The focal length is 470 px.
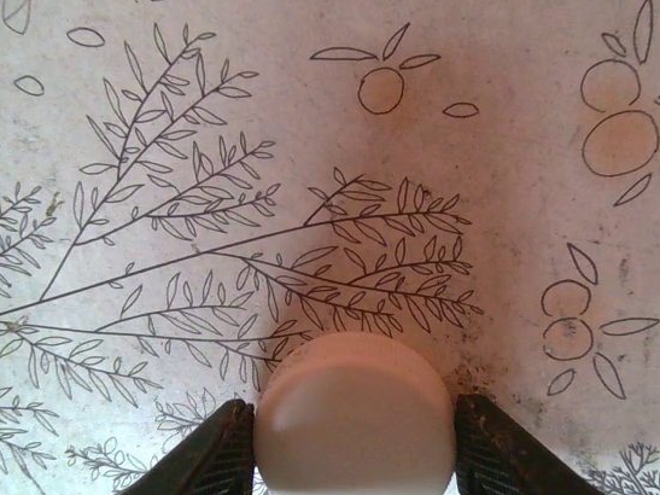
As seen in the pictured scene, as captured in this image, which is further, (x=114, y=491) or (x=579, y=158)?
(x=114, y=491)

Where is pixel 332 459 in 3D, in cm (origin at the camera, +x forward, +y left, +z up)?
(8.6, 0.0, -3.9)

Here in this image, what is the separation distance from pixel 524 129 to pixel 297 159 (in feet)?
0.14

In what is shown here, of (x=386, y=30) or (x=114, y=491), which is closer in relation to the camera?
(x=386, y=30)

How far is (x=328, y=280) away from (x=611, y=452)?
0.07 meters

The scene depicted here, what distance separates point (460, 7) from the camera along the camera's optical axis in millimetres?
80

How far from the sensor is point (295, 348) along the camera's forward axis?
9.7cm

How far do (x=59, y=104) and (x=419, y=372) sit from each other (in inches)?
3.43

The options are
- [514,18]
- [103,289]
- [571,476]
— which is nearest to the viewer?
[571,476]

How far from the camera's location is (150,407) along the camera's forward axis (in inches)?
4.13

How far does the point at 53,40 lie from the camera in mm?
92

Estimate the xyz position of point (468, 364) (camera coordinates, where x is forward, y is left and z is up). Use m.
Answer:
(0.092, -0.028, -0.023)

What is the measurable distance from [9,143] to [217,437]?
7.4cm

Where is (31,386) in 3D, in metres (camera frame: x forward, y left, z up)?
(0.109, 0.069, -0.032)

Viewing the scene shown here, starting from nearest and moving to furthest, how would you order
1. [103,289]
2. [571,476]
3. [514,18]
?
[571,476] < [514,18] < [103,289]

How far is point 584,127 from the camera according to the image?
3.18 inches

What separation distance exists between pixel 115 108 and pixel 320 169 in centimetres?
4.2

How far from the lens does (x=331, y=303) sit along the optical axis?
94 millimetres

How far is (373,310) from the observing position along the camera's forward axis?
3.65 inches

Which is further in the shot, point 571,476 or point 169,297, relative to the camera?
point 169,297

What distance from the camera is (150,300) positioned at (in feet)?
0.33

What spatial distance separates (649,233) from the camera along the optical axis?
8.2 cm

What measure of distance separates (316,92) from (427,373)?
5.6cm
